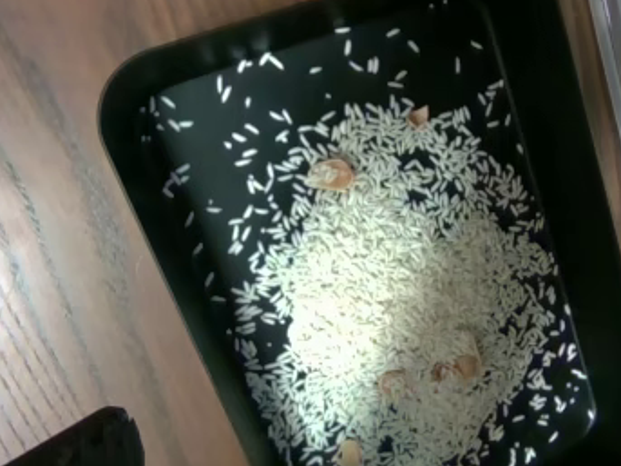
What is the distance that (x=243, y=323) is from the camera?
26.9 cm

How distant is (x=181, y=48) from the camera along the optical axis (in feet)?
0.726

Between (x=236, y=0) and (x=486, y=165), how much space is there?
0.137 metres

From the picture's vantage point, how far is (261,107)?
0.256 meters

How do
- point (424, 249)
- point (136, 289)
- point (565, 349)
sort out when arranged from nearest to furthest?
point (136, 289), point (424, 249), point (565, 349)

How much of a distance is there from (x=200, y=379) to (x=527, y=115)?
0.650 ft

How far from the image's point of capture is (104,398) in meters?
0.264

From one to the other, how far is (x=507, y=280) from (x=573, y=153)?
72mm

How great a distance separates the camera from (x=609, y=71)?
289 millimetres

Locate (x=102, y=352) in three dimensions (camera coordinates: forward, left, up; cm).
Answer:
(26.1, 8.7, -5.1)

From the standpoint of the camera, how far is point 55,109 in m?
0.244

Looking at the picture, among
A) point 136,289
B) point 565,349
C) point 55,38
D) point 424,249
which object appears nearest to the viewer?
point 55,38

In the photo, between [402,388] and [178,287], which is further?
[402,388]

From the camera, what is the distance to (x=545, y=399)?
1.018ft

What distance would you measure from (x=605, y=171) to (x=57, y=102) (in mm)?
262

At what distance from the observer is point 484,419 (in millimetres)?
303

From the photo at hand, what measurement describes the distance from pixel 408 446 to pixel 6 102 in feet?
0.774

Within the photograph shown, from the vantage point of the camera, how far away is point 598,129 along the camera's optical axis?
0.962ft

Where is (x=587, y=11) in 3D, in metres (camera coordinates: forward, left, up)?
(0.283, -0.141, 0.113)

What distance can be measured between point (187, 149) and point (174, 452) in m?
0.135

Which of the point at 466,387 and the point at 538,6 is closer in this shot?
the point at 538,6

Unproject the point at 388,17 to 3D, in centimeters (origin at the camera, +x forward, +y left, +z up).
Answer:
(26.2, -3.6, 9.7)

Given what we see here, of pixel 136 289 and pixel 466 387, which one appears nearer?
pixel 136 289
